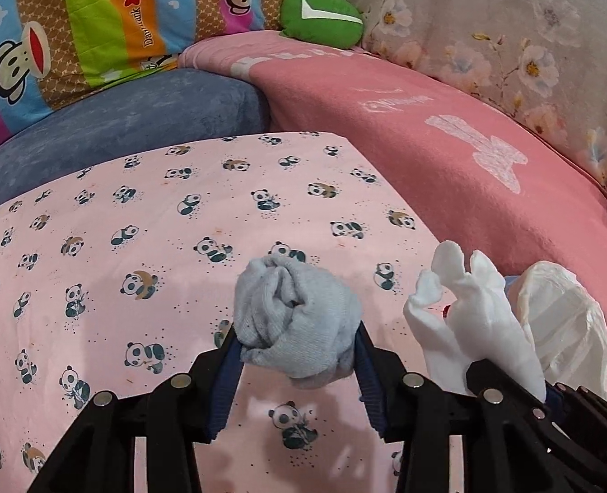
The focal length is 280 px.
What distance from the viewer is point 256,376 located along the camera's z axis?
7.08 inches

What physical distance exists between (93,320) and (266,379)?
0.509 feet

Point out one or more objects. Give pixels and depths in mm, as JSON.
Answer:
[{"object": "pink panda-print cloth", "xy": [121, 277], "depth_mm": 211}, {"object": "crumpled grey-white tissue ball", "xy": [295, 318], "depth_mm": 88}, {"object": "blue cushion", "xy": [135, 119], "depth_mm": 447}]

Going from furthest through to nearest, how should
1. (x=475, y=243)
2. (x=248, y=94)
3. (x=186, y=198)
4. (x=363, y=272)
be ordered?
1. (x=248, y=94)
2. (x=475, y=243)
3. (x=186, y=198)
4. (x=363, y=272)

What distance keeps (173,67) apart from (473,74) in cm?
103.4

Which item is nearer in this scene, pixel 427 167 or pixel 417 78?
pixel 427 167

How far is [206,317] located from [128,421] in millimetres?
149

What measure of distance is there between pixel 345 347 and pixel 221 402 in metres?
0.047

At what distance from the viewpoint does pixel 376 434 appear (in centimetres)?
16.0

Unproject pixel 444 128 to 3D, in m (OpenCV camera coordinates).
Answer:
(0.261, -0.221, 0.437)

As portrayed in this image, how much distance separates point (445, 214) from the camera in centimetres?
41.1

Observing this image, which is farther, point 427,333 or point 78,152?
point 78,152

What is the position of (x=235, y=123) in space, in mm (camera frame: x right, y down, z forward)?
(-160, -297, 608)

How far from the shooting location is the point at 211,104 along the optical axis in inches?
21.26

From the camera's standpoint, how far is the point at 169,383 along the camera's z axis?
2.79 inches

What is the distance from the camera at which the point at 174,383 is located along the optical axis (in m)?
0.071

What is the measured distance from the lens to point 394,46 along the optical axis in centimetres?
85.2

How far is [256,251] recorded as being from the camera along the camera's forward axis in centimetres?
25.4
